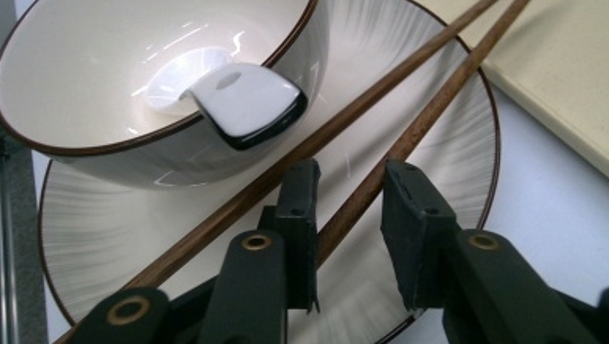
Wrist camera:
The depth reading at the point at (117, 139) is 136 millimetres.
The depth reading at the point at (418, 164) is 137 millimetres.
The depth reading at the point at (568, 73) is 145 millimetres.
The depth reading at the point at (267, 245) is 68 millimetres.
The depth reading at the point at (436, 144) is 137 millimetres.
